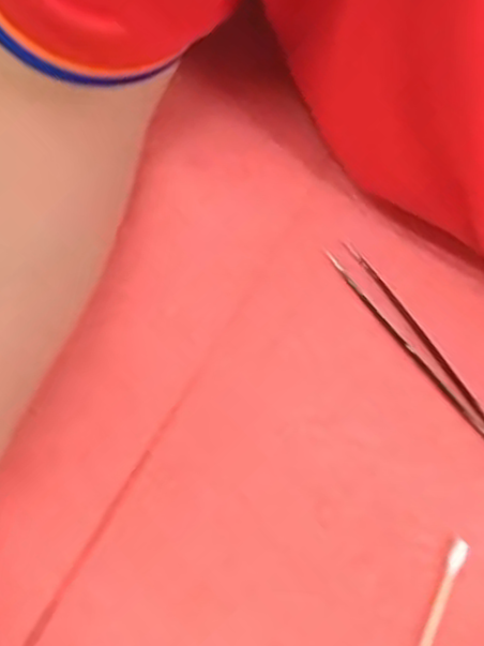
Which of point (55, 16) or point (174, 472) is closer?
point (55, 16)

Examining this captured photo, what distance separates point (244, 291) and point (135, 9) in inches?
4.72

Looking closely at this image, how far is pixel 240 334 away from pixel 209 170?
0.07 metres

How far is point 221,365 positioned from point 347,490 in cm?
6.8

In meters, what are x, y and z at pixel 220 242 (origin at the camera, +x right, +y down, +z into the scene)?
(-0.009, -0.033, 0.322)

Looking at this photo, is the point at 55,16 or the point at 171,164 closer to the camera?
the point at 55,16

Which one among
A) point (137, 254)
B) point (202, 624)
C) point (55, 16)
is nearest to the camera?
point (55, 16)

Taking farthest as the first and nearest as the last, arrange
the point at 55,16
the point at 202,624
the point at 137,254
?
the point at 137,254
the point at 202,624
the point at 55,16

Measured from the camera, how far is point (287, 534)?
0.973 ft

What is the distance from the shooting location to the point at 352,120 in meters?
0.28

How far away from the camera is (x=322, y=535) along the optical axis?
297 millimetres

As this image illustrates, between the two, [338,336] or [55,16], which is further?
[338,336]

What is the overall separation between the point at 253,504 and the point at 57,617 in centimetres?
8.3

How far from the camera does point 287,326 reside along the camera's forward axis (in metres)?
0.31

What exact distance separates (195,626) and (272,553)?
0.04 m

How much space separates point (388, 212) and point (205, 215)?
7.6cm

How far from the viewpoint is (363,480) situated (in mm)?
300

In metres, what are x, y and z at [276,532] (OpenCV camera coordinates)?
(0.013, 0.078, 0.297)

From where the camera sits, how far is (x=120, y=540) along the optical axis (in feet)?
0.97

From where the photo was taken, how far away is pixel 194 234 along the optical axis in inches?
12.69

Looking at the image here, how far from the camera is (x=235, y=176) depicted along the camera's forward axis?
12.90 inches

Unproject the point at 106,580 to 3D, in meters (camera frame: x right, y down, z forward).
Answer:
(-0.050, 0.095, 0.293)

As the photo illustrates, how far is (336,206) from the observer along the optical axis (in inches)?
12.77
